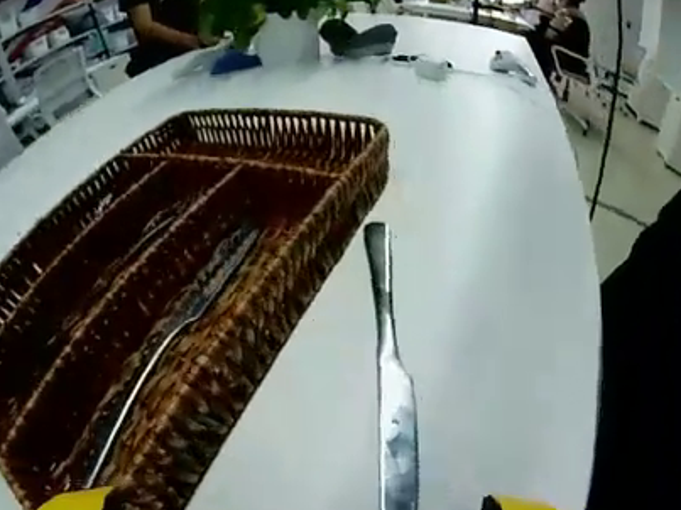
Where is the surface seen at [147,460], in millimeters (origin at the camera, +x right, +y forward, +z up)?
(-74, 106, -76)

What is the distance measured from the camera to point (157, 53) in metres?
1.223

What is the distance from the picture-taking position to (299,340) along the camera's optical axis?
0.200 metres

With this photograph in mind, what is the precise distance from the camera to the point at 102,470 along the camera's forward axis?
0.445ft

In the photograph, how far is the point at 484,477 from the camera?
0.138 meters

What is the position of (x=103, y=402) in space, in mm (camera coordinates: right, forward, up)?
(-141, 165, -82)

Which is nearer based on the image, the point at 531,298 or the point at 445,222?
the point at 531,298

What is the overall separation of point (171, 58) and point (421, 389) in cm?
156.6

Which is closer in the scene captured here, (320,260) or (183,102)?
(320,260)

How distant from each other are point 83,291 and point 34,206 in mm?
312

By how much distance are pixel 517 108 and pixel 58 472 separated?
0.662 m

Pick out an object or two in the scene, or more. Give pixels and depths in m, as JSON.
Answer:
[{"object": "white table", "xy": [489, 210], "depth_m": 0.284}, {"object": "brown wicker cutlery basket", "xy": [340, 218], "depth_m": 0.231}]

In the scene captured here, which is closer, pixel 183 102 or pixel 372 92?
pixel 372 92

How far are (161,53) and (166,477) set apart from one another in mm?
1624

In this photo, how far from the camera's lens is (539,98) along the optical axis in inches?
21.07

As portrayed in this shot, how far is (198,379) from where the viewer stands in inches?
5.13

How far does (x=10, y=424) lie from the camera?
5.67 inches

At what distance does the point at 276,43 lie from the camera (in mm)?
644
